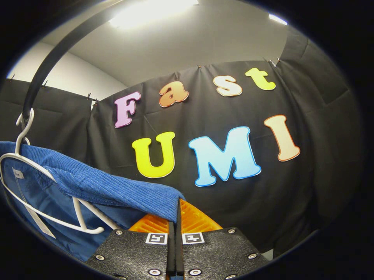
> How far would I have to move to get from the spot at (264, 206) to the spot at (151, 59) in a straight line in inches? Answer in a sentence.
The actual distance between the spot at (264, 206) and the spot at (151, 59) is close to 111.4 inches.
> What's the depth of the spot at (197, 121) in this frame in inches? Answer in a sentence.
Measured from the camera, the spot at (197, 121) is 28.6 inches away.
> The spot at (264, 206) is how far from the camera in inches? Answer in a sentence.
From the viewpoint of this photo, the spot at (264, 206) is 18.4 inches away.
> Is it the case that the spot at (213, 93) is closer to the camera than the spot at (214, 54)? True or false?
true
> Depth reading at the spot at (111, 196) in inches? Answer in a sentence.
In camera coordinates, the spot at (111, 196) has a depth of 3.7 inches.
> Determine whether the spot at (130, 149) or the spot at (151, 59) is closer to the camera. Answer in a sentence.
Between the spot at (130, 149) and the spot at (151, 59), the one closer to the camera is the spot at (130, 149).
> Straight-line distance, the spot at (111, 196) to the spot at (214, 54) in inches? Answer in a sentence.
Between the spot at (111, 196) and the spot at (214, 54), the distance is 107.3 inches.
